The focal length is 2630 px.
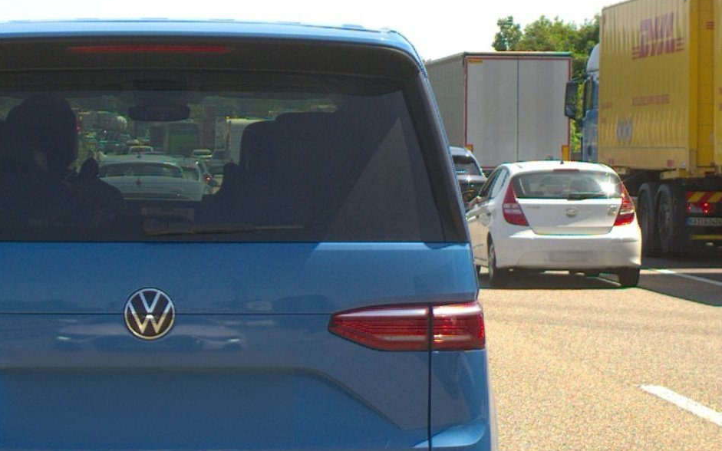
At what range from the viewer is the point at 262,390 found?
675 centimetres

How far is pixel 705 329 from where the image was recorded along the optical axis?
2363cm

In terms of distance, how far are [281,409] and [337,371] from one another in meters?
0.18

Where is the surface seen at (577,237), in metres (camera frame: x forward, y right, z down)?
(30.47, 2.48, 0.13)

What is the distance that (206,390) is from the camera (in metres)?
6.73

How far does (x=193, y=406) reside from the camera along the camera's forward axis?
680 centimetres

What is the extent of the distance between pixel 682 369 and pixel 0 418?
12844 mm

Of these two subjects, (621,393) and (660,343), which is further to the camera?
(660,343)

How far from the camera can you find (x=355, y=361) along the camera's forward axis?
22.1 feet

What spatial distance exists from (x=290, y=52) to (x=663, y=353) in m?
14.2

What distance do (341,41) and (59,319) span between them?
1258 mm

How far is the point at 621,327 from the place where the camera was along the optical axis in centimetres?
2362

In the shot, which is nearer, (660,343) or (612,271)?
(660,343)

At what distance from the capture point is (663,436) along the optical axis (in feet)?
47.8

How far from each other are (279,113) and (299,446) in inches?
33.6

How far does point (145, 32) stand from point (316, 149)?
0.66 metres

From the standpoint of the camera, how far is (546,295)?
28922 mm

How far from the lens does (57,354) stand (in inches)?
262

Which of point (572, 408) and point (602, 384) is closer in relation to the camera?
point (572, 408)

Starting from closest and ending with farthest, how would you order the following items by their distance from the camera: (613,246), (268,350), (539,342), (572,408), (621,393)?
(268,350), (572,408), (621,393), (539,342), (613,246)

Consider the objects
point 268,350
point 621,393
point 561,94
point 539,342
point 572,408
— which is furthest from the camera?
point 561,94

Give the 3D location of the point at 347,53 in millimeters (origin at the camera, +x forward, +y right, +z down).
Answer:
(6698, -35, -436)

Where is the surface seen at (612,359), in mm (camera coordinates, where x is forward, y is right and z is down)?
(19862, 1882, 997)
